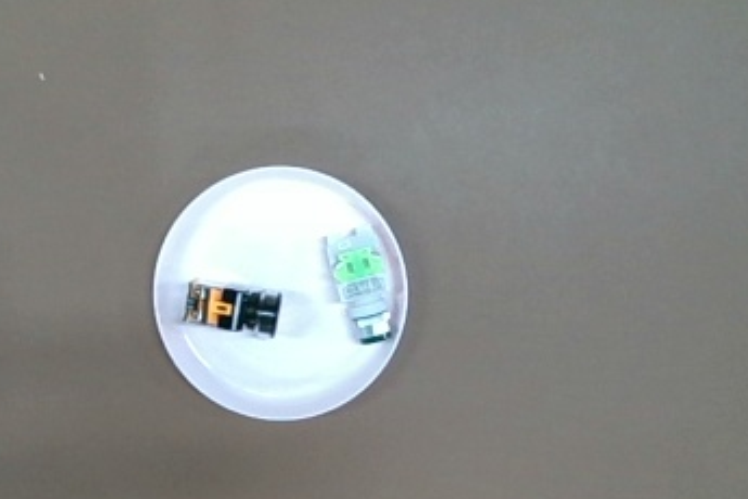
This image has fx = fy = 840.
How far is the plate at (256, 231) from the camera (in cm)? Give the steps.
True span ≈ 18.3 cm
Edge pixels: (280, 168), (280, 419)
Span in the image = 419 − 168 = 251 px
Depth = focal length × true span / span in the image = 840 × 18.3 / 251 = 61.2 cm
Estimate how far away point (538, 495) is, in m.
0.641
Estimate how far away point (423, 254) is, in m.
0.614
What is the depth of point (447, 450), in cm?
63.9
